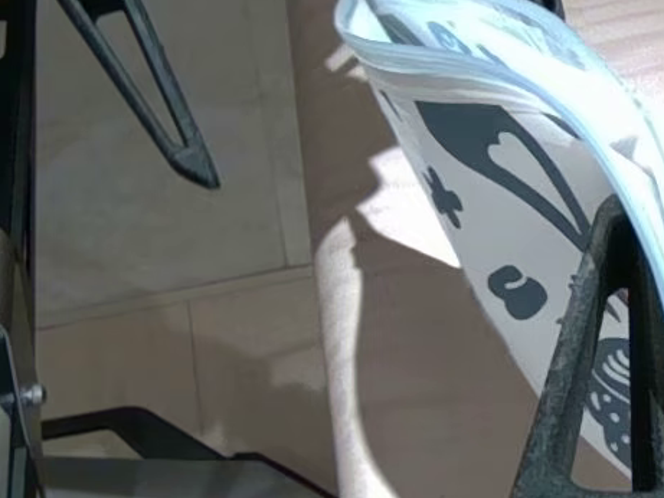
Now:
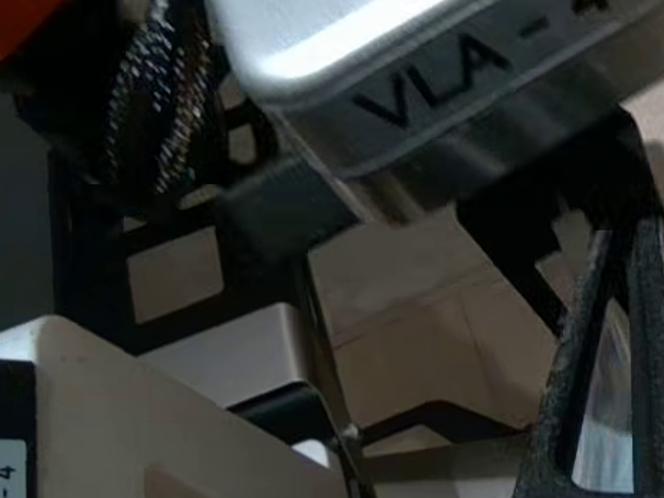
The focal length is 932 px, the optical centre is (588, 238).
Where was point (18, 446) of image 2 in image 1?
out of view
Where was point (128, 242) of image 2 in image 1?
out of view
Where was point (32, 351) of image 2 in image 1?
out of view
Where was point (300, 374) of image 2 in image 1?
out of view
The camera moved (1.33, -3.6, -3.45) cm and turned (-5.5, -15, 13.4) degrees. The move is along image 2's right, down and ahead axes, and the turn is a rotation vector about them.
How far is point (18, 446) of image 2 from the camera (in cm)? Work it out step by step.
Same point in image 1: out of view, so can't triangulate
Depth ≈ 24.5 cm
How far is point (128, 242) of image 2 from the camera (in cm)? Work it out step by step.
Same point in image 1: out of view, so can't triangulate
Depth ≈ 57.6 cm
